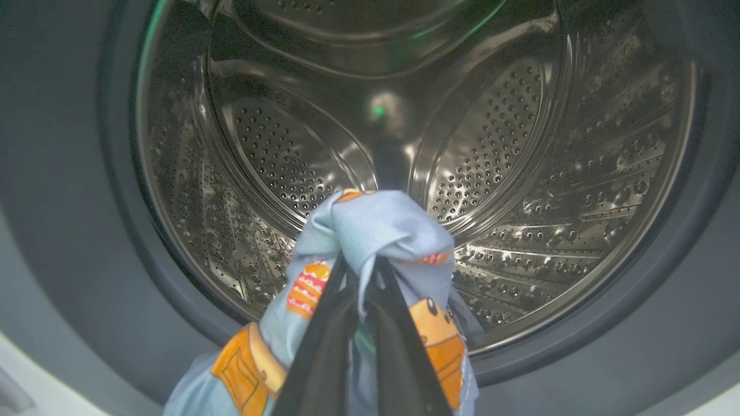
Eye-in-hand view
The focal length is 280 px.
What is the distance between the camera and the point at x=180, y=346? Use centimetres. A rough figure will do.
About 17 cm.
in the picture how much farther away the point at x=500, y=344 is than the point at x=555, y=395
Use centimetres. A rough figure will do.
About 4 cm.
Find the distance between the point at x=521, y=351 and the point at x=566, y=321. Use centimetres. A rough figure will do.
About 3 cm.
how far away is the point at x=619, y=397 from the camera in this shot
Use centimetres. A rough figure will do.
About 13 cm.
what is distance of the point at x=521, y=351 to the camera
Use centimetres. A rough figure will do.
About 18 cm.
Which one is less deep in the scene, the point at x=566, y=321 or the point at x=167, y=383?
The point at x=167, y=383.
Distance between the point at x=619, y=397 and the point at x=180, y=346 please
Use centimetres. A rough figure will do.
About 24 cm.
